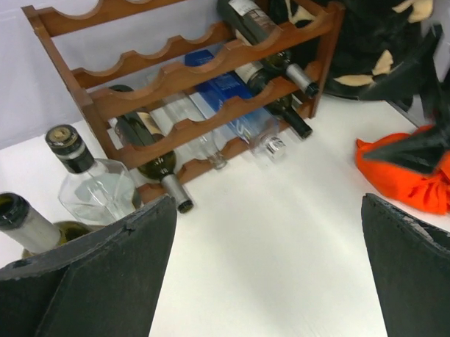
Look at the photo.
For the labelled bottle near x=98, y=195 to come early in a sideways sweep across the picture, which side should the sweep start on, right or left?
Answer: Left
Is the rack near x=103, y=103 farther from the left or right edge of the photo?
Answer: Right
